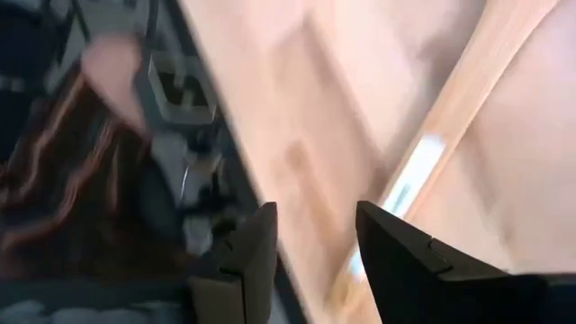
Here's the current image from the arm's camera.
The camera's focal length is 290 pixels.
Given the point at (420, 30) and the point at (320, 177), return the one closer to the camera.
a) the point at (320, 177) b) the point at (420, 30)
b

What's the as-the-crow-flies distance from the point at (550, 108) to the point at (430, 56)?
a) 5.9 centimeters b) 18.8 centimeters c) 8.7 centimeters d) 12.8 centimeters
a

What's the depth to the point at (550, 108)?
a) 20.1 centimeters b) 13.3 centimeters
b

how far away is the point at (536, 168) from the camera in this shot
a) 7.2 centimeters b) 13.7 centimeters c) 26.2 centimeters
b

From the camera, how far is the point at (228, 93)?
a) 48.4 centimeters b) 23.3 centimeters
b

